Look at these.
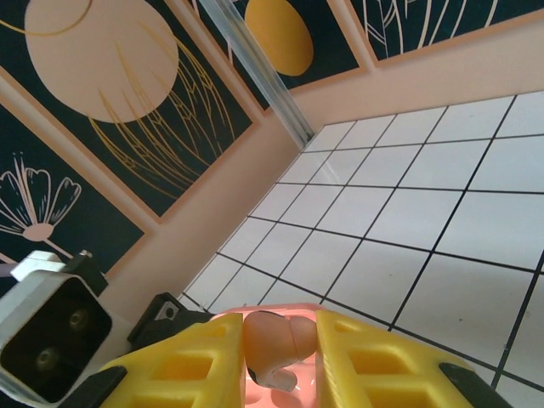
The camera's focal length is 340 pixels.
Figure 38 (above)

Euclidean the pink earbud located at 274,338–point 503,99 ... 573 mm.
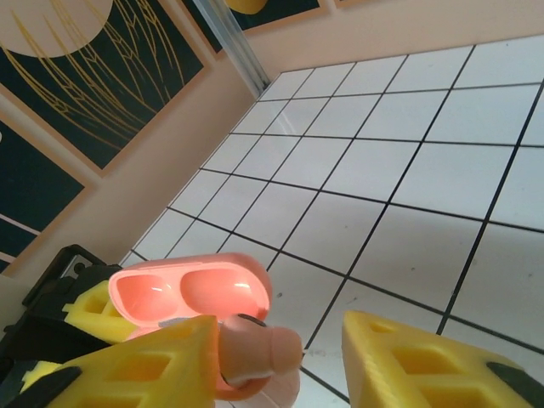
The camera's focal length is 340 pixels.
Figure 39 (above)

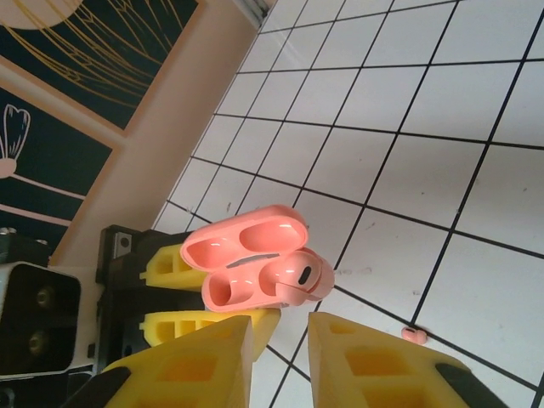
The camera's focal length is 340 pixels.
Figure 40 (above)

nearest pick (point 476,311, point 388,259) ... Point 476,311.
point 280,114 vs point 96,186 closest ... Point 280,114.
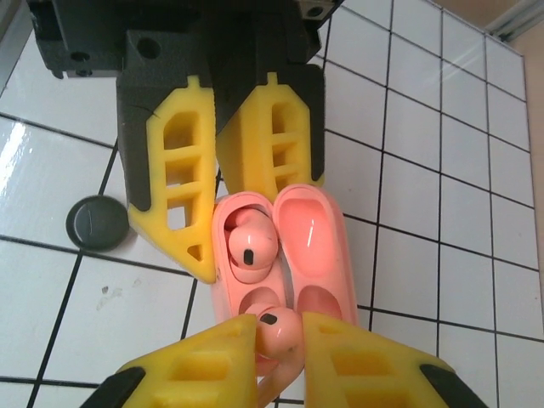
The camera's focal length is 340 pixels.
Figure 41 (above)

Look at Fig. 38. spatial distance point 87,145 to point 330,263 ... 474 mm.
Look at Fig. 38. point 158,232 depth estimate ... 684 mm.
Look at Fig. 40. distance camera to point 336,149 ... 458 mm.
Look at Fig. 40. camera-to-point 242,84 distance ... 669 mm.
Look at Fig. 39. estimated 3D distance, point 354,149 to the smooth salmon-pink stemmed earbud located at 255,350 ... 423 mm.
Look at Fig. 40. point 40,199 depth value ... 588 mm.
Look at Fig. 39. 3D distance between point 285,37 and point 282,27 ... 23 mm.
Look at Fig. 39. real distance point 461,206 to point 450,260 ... 63 mm.
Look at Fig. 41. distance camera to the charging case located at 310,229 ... 103 mm.
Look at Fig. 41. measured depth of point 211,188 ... 104 mm.
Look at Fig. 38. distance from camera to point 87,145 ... 601 mm.
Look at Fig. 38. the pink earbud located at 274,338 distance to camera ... 92 mm.
